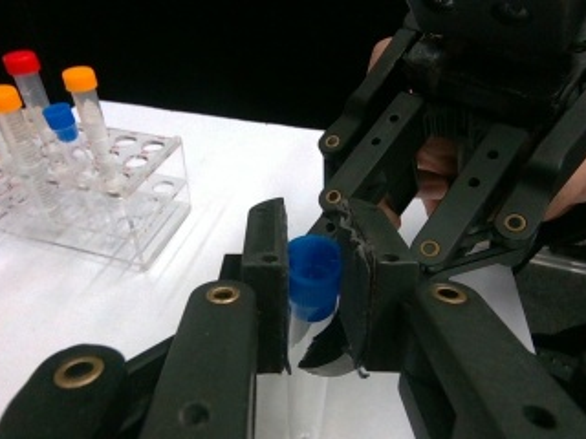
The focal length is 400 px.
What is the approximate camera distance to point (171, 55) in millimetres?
1022

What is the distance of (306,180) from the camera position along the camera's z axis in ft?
1.297

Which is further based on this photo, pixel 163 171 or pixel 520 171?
pixel 163 171

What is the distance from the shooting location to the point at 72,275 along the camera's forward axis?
0.285 meters

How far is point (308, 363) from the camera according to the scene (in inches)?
3.74

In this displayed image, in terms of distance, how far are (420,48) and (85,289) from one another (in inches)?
10.21

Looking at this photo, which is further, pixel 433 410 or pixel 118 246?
pixel 118 246

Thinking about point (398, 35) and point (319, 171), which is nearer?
point (398, 35)

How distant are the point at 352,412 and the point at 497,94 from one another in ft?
0.587

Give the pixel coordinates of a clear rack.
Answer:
(72, 194)

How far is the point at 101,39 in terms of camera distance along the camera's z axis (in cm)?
110.2

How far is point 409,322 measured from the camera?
0.074 meters

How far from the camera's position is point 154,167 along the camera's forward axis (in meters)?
0.276

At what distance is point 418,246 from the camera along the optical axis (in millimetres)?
113

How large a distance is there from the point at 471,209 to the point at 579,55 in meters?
0.056

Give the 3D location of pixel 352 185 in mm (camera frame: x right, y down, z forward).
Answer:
(19, -11, 132)

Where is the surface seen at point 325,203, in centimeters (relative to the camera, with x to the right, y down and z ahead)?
(1.0, -0.5, 13.1)

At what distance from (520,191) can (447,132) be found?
0.043m
